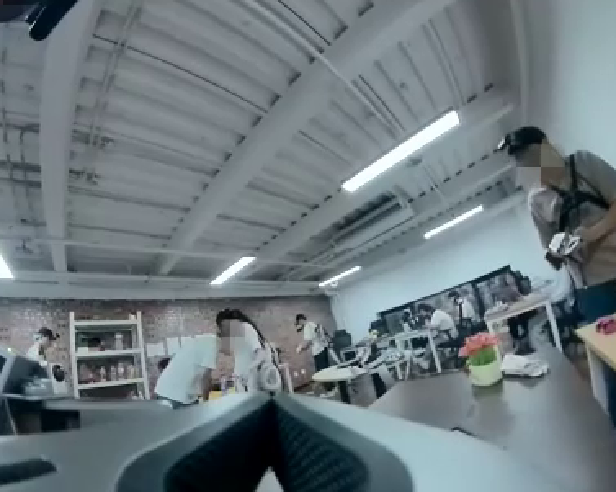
The camera is separated from the surface at x=468, y=409 by 0.61 m.
The distance of the surface at x=226, y=100 from the surface at x=446, y=157 is about 3.33 m.
The camera sees the surface at x=446, y=157 at a depth of 3.59 m.
Judging by eye, the surface at x=397, y=244 is 5.48 m from the camera.
The range from the camera to the surface at x=441, y=62 is 1.98 m.
